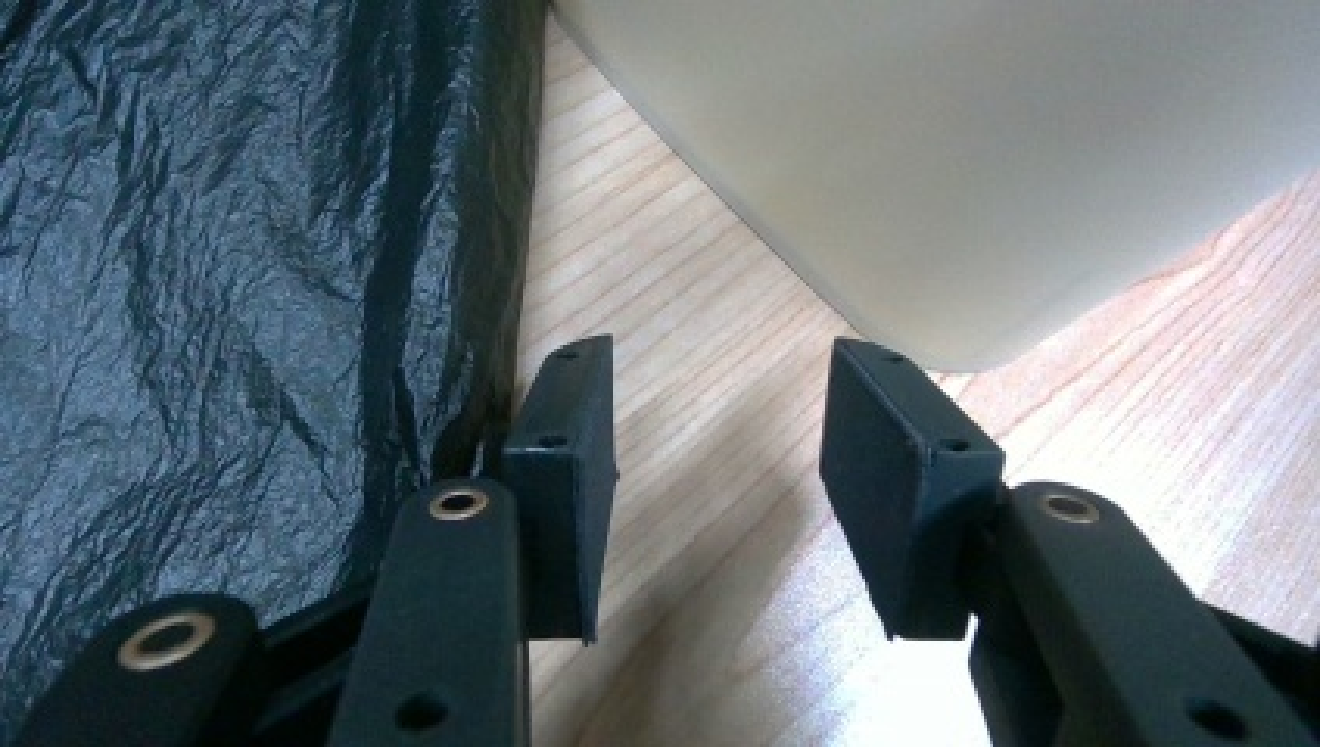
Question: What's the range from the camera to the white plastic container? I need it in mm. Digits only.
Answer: 96

